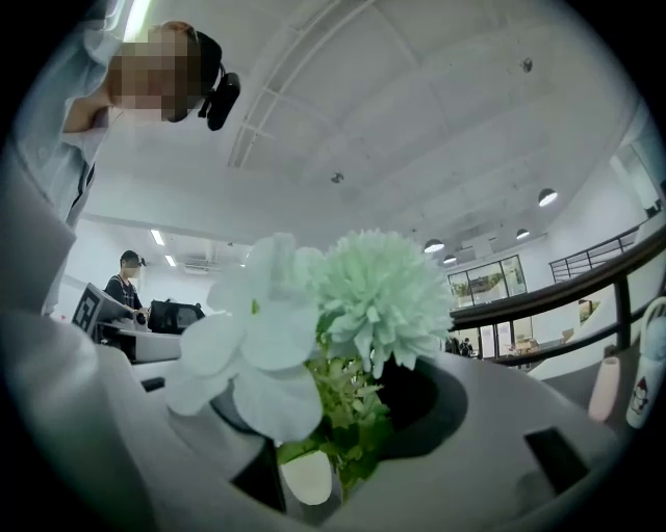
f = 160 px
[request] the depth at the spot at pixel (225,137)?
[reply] Around 1601 millimeters.
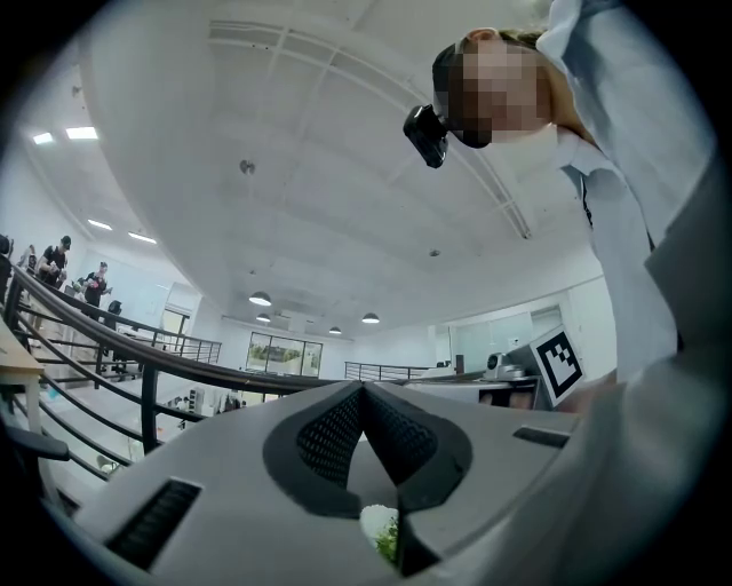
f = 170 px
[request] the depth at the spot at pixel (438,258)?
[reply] Around 4115 millimeters.
